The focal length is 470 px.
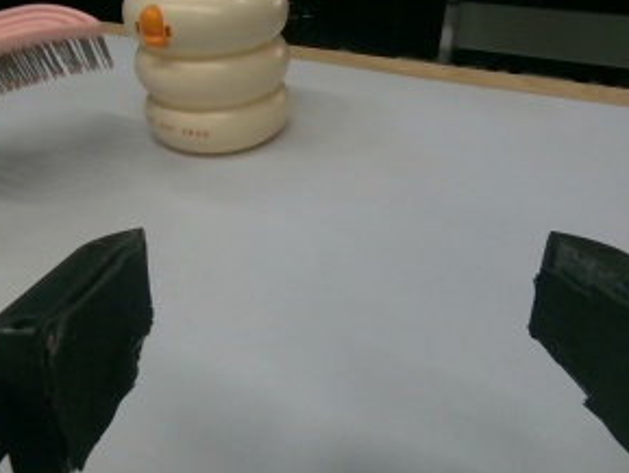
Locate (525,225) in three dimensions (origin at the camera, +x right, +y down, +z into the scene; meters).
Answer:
(0.111, -0.006, 0.255)

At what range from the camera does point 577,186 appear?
11.16 inches

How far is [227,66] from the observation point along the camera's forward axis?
0.28 metres

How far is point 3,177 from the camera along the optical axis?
29.5 cm

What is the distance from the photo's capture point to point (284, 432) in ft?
0.54

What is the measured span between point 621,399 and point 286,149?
0.879 ft

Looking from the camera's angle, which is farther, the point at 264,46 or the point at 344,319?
the point at 264,46

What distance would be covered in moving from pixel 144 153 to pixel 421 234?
0.19 meters

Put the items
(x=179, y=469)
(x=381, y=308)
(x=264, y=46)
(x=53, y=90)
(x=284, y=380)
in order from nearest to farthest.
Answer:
(x=179, y=469) < (x=284, y=380) < (x=381, y=308) < (x=264, y=46) < (x=53, y=90)

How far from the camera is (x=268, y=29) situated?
28.0 centimetres

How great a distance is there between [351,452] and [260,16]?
233 mm

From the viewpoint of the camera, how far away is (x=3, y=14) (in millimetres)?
246

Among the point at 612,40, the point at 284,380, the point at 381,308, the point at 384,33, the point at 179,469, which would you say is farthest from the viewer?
the point at 384,33

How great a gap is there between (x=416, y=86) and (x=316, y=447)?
33.0 centimetres

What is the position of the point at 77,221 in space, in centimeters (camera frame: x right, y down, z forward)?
(-13.3, -0.9, 25.8)

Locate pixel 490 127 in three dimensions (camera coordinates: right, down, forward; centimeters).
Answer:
(12.6, -7.9, 34.5)

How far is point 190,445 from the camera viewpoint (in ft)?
0.53

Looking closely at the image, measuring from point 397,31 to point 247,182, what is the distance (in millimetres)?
1633

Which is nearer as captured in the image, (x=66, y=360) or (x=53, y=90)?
(x=66, y=360)

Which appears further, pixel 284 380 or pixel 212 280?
pixel 212 280

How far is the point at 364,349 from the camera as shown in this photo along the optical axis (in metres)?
0.19

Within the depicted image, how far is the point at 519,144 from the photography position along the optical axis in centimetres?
32.3

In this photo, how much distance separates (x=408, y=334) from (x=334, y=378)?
38 millimetres
